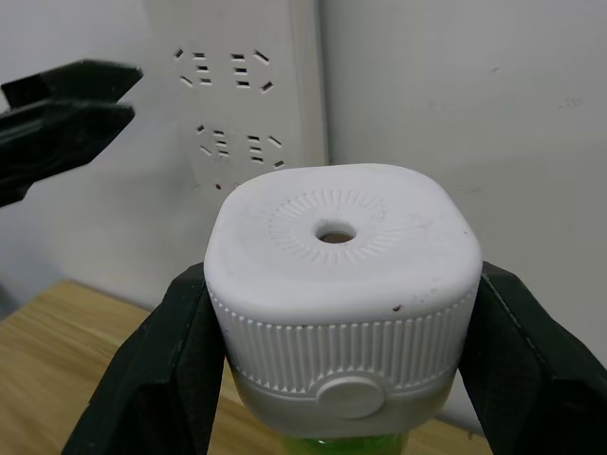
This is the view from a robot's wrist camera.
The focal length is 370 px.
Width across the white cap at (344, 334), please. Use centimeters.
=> 4.8
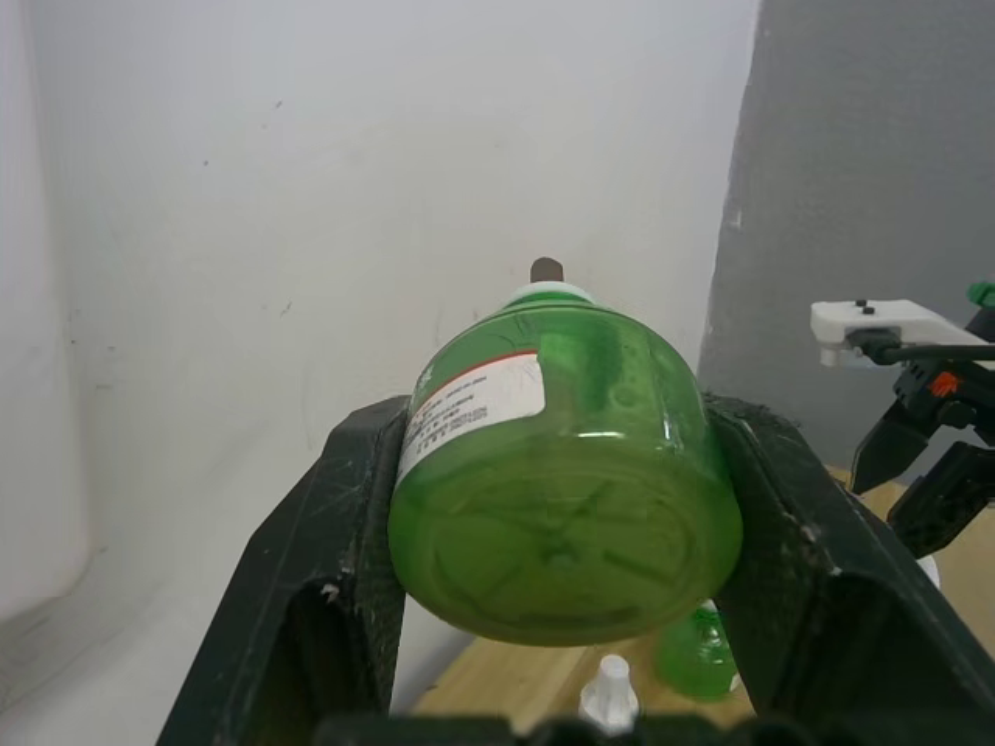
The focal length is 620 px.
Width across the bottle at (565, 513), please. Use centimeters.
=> 4.5
